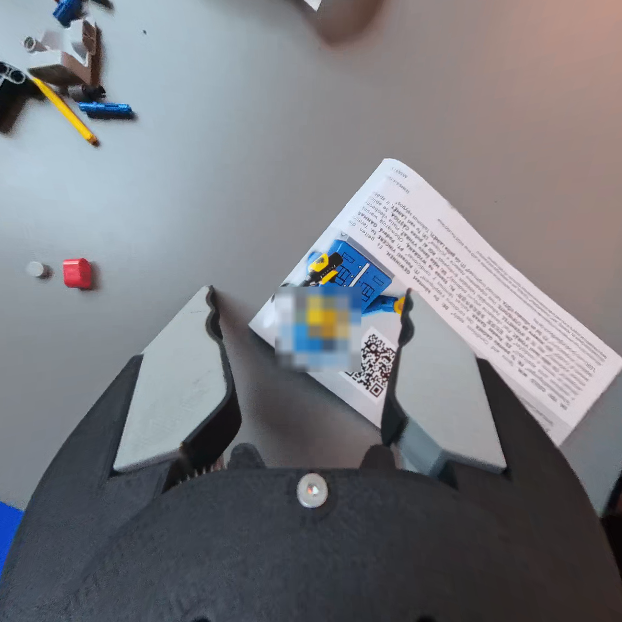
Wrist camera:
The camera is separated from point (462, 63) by 15.8 centimeters.
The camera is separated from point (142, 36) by 14.2 centimeters.
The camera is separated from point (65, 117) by 13.9 centimeters.
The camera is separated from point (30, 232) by 13.8 centimeters.
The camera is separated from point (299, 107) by 15.0 centimeters.
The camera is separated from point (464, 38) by 15.8 centimeters.
